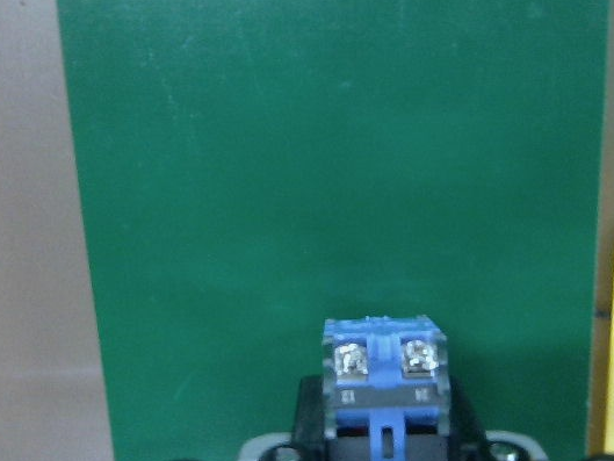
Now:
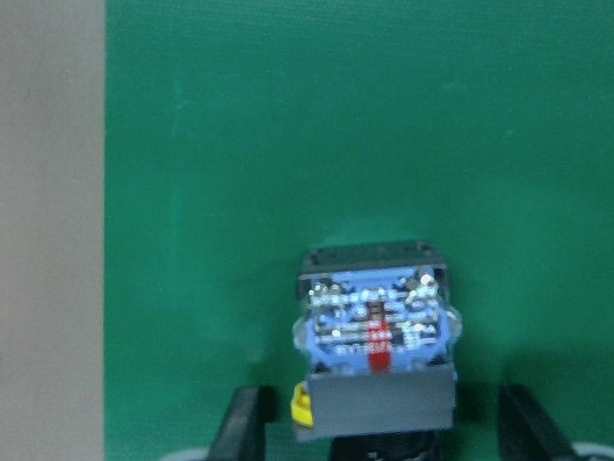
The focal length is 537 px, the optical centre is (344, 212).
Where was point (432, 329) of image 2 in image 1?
moved
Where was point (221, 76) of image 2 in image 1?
out of view
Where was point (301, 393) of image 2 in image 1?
moved
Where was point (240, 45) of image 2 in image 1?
out of view
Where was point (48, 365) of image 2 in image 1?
[17, 208]
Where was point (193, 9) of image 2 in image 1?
out of view
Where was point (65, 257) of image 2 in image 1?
[22, 90]
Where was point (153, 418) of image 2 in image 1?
[124, 147]
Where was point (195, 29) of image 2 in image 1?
out of view
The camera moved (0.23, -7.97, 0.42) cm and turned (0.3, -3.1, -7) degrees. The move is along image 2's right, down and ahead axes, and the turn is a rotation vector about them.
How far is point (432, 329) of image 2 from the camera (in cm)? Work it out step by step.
Same point in image 1: it moved, so can't triangulate
Depth by eye ≈ 12.2 cm
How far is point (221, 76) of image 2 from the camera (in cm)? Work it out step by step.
Same point in image 1: out of view, so can't triangulate
Depth by eye ≈ 13.1 cm
